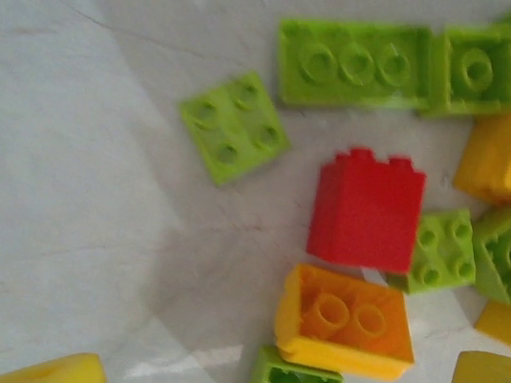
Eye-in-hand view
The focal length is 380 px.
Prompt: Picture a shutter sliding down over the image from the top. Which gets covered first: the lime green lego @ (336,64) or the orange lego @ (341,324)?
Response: The lime green lego.

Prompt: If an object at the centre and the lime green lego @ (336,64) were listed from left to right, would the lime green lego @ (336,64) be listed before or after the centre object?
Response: After.

